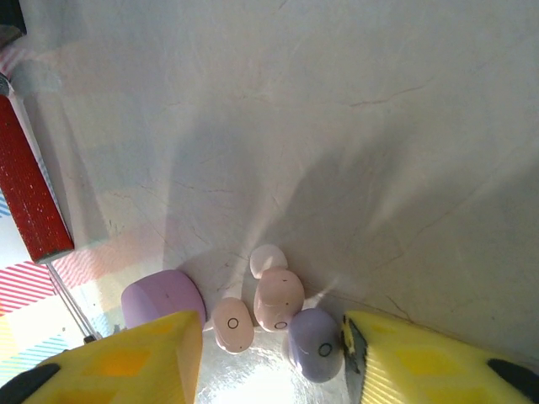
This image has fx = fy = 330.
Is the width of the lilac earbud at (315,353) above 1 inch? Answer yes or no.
no
